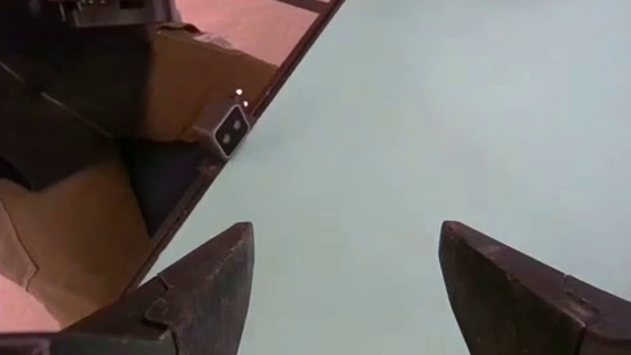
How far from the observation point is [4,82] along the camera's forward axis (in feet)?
1.966

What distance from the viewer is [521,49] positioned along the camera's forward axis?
47.4 centimetres

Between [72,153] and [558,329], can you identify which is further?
[72,153]

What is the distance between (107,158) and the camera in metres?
0.787

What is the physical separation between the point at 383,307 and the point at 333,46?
0.300 m

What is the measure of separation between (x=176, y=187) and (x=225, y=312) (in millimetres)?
773

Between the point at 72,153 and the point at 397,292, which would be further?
the point at 72,153

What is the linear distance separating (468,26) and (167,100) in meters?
0.560

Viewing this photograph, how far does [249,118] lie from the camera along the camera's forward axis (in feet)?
1.450

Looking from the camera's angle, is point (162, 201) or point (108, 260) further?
point (162, 201)

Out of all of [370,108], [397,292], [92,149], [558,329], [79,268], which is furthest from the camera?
[92,149]

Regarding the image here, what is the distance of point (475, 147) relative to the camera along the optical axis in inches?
16.55

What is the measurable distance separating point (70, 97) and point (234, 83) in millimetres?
275

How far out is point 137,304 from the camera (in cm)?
6.6

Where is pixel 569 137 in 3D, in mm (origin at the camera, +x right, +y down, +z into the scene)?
(246, -39, 416)

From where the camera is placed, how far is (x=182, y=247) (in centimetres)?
40.1

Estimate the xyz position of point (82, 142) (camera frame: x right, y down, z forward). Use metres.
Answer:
(-0.396, -0.059, 0.730)

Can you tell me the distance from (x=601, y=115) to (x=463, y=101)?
133 mm

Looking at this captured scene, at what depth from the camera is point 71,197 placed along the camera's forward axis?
68.7 centimetres

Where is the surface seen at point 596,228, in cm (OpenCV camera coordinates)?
(24.2, 4.4, 37.0)

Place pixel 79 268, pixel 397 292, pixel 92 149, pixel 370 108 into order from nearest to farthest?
pixel 397 292
pixel 370 108
pixel 79 268
pixel 92 149

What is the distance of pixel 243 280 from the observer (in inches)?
3.72

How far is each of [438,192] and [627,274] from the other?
16.3 centimetres
